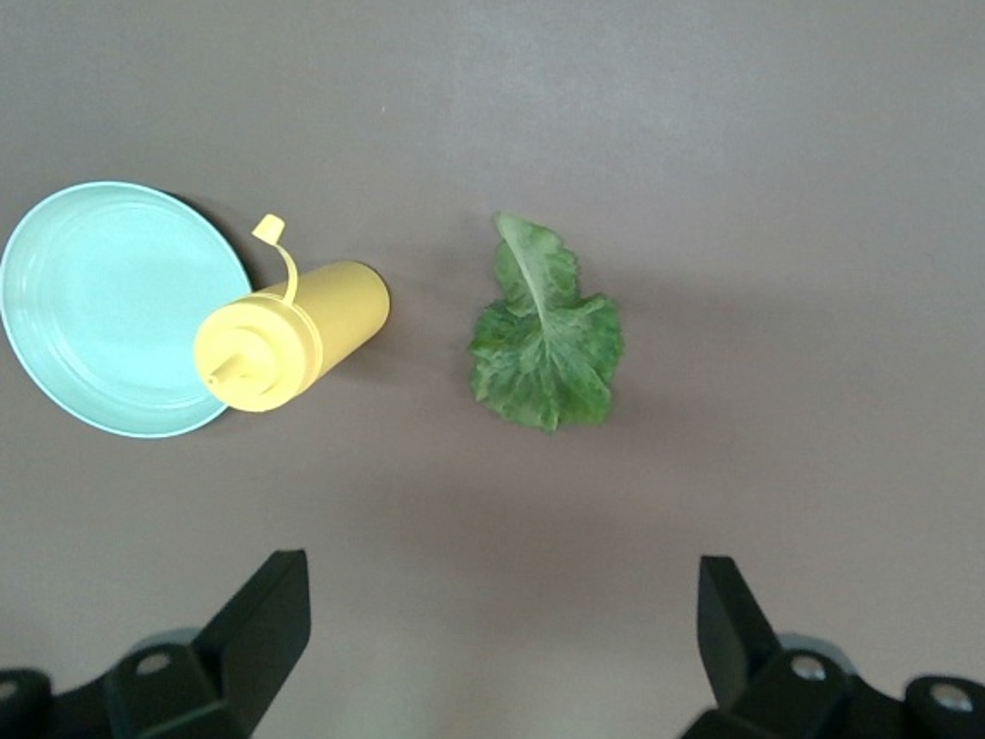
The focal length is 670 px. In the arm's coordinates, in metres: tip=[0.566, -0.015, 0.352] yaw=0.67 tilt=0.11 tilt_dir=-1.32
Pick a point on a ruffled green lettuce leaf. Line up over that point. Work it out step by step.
Ruffled green lettuce leaf: at (548, 335)
Spot straight below the gripper: (553, 315)
Gap right in the picture ≈ -0.005 m
Gap up in the picture ≈ -0.015 m
Picture right, in the arm's axes = (cos(yaw), sin(yaw)) = (cos(0.67), sin(0.67)) = (0.784, 0.621)
Picture up, in the arm's axes = (-sin(yaw), cos(yaw)) = (-0.621, 0.784)
Move = gap right × picture right + gap up × picture up = -0.005 × (0.784, 0.621) + (-0.015) × (-0.621, 0.784) = (0.005, -0.015) m
New position = tip + move = (0.566, -0.015) + (0.005, -0.015) = (0.571, -0.030) m
Distance to move = √(0.005² + (-0.015)²) = 0.016 m
Already lined up (within 0.02 m)? 0.016 < 0.02, so yes
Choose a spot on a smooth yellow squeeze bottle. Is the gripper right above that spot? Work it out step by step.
Smooth yellow squeeze bottle: at (292, 335)
Spot straight below the gripper: (553, 315)
Gap right in the picture ≈ -0.135 m
Gap up in the picture ≈ 0.016 m, ignoring height (the point only appears below the landing spot because of the viewpoint)
Picture right, in the arm's axes = (cos(yaw), sin(yaw)) = (cos(0.67), sin(0.67)) = (0.784, 0.621)
Picture up, in the arm's axes = (-sin(yaw), cos(yaw)) = (-0.621, 0.784)
Move = gap right × picture right + gap up × picture up = -0.135 × (0.784, 0.621) + 0.016 × (-0.621, 0.784) = (-0.116, -0.071) m
New position = tip + move = (0.566, -0.015) + (-0.116, -0.071) = (0.450, -0.086) m
Distance to move = √((-0.116)² + (-0.071)²) = 0.136 m
Lined up (within 0.02 m)? 0.136 ≥ 0.02, so no
